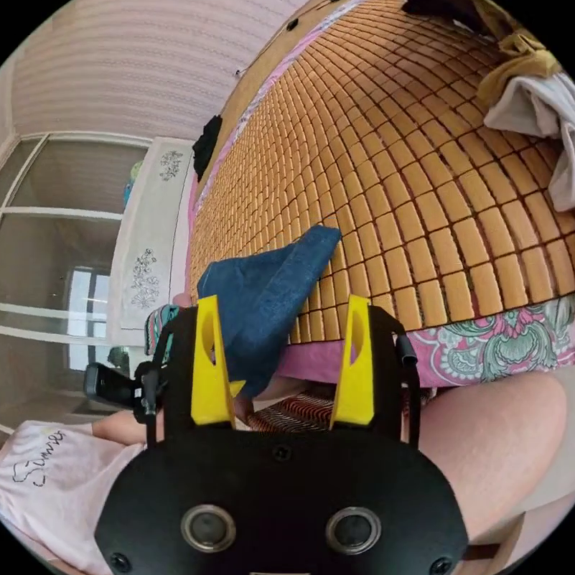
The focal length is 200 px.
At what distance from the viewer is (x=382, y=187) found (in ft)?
0.667

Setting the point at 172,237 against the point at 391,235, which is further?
the point at 172,237

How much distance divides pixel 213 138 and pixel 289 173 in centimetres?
133.4

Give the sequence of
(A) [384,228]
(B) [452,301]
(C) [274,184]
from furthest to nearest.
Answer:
(C) [274,184], (A) [384,228], (B) [452,301]

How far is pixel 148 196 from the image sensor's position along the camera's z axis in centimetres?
127.0

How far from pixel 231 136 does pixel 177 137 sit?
1246 mm

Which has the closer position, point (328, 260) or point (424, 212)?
point (424, 212)

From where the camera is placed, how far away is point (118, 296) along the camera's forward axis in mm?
1052

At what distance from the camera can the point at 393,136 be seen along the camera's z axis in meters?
0.187

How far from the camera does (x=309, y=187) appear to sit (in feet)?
1.016

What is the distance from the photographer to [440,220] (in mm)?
152

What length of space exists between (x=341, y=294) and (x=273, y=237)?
0.679ft

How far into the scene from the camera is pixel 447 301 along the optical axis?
0.146m

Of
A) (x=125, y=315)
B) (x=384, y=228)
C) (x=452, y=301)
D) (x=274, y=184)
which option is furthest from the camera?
(x=125, y=315)

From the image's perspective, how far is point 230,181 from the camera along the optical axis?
679mm

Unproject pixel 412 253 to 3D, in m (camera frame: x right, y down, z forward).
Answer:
(0.123, -0.034, 0.175)

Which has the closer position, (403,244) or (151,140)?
(403,244)

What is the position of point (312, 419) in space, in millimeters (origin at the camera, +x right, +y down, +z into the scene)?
(57, 290, 385)

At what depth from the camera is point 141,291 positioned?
3.765 ft

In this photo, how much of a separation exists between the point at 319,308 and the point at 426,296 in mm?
141

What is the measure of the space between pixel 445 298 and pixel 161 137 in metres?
2.354

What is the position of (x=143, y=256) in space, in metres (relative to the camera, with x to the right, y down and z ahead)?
(-1.006, -0.224, 1.188)

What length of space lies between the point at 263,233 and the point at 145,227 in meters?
1.310
